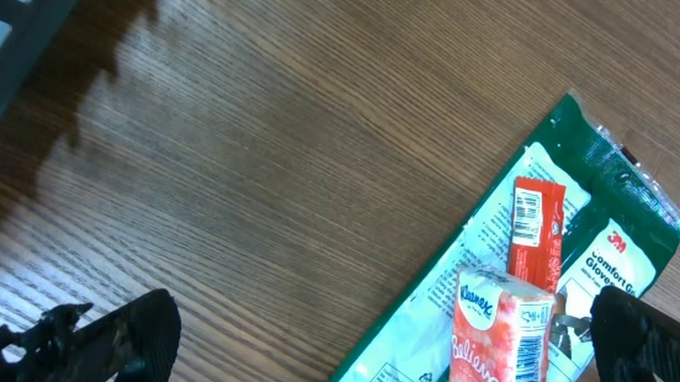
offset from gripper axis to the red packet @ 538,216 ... Right: 9 cm, down: 5 cm.
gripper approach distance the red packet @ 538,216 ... 13 cm.
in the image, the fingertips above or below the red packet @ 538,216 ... Below.
